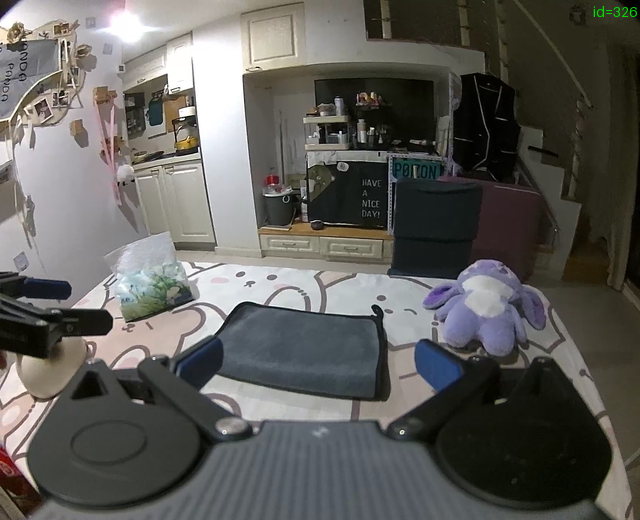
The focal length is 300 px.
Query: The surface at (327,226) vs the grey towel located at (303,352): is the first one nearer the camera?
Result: no
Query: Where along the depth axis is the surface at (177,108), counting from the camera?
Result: approx. 2.39 metres
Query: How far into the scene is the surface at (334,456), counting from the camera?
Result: approx. 0.05 metres
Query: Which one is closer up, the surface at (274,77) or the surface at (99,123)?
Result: the surface at (99,123)
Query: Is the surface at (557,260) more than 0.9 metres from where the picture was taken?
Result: yes
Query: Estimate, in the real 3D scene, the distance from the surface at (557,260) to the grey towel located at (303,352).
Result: approx. 2.43 metres
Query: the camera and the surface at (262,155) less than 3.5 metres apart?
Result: yes
